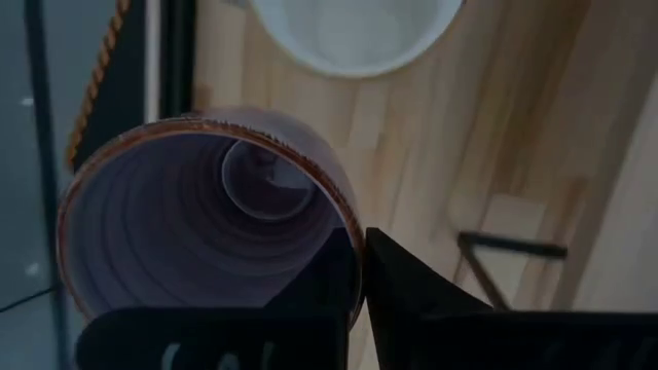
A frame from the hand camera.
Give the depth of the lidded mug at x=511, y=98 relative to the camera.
no lidded mug visible
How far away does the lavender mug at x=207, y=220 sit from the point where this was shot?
approx. 0.141 meters
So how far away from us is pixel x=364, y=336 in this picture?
approx. 0.300 meters
